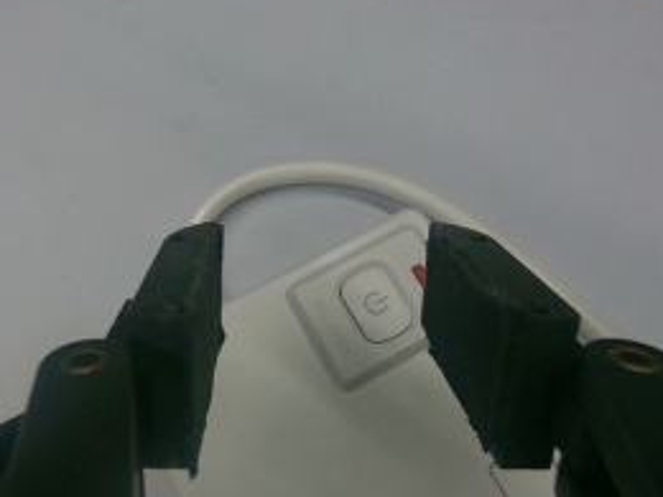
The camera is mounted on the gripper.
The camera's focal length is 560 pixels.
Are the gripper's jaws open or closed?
Open
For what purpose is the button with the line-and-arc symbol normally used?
Switching a device on or off
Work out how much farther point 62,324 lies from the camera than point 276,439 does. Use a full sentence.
Seen from the camera, point 62,324 lies further off than point 276,439 by about 0.031 m.
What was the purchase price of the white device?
The photo cannot show its price.
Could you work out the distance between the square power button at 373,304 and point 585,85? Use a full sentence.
The vector from the square power button at 373,304 to point 585,85 has a length of 0.116 m.
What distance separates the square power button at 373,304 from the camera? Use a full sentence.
The camera sees the square power button at 373,304 at a depth of 0.134 m.
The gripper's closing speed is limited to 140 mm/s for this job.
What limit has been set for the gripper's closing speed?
140 mm/s
